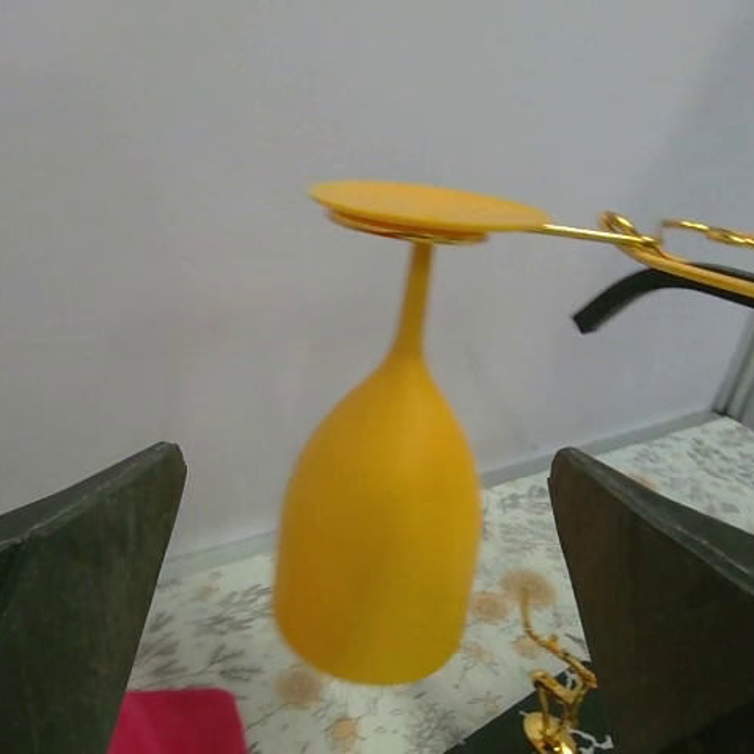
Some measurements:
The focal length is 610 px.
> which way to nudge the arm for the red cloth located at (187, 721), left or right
Left, no doubt.
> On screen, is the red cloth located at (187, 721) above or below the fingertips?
In the picture, the red cloth located at (187, 721) is below the fingertips.
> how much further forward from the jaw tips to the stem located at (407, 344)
Estimated 64 mm.
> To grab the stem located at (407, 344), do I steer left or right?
Right, judging by the image.
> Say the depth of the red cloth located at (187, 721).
That's 309 mm.
